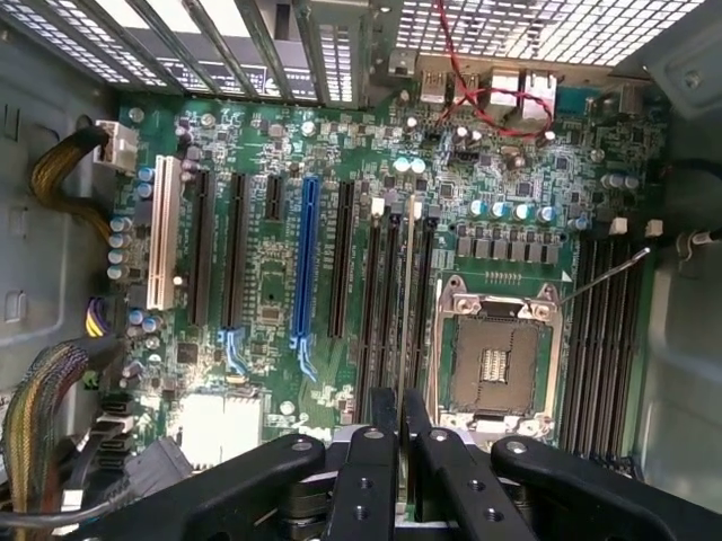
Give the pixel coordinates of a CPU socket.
496,349

